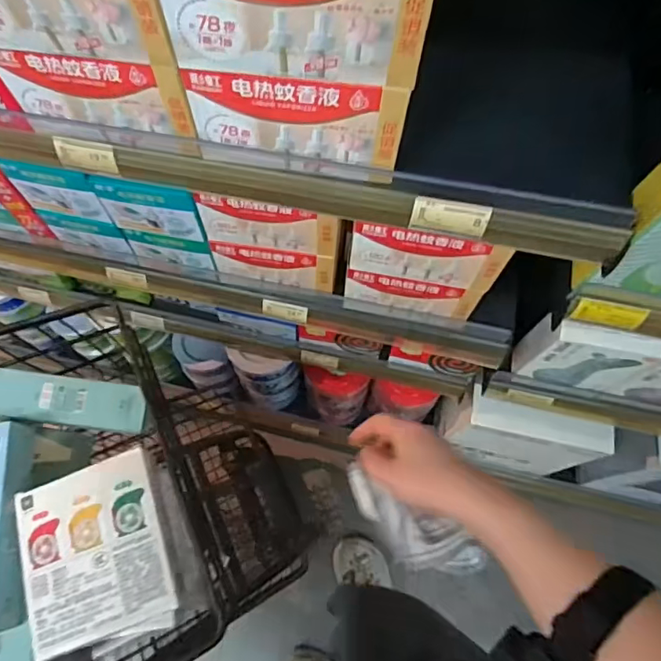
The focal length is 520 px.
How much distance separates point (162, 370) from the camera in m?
1.256

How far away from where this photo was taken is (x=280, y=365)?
38.64 inches

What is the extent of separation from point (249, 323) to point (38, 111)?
517 millimetres

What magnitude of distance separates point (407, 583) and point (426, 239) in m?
1.037

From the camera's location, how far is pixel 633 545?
1.584 metres

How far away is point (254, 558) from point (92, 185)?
3.230ft

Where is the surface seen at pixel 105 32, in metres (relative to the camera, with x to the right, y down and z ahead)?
(-0.168, -0.223, 0.359)

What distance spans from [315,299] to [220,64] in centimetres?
39.8

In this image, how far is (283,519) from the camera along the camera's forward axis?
128.7 centimetres

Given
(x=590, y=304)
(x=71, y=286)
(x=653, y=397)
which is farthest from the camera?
(x=71, y=286)

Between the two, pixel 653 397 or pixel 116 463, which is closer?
pixel 116 463

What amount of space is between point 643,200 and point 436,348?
1.375 feet

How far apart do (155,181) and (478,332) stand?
0.458 m

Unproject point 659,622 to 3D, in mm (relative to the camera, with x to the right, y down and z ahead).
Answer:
(184, 165, 326)

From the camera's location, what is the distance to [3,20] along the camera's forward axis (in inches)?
14.39

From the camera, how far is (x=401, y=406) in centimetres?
111.6

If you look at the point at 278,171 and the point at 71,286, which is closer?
the point at 278,171

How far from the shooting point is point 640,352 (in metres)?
0.677

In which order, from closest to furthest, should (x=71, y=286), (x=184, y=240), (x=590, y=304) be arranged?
(x=590, y=304)
(x=184, y=240)
(x=71, y=286)

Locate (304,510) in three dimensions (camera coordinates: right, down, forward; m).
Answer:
(-0.075, 0.468, 1.377)

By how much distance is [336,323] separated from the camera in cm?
83.8

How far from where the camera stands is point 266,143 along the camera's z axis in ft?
1.480

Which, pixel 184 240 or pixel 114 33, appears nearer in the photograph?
pixel 114 33
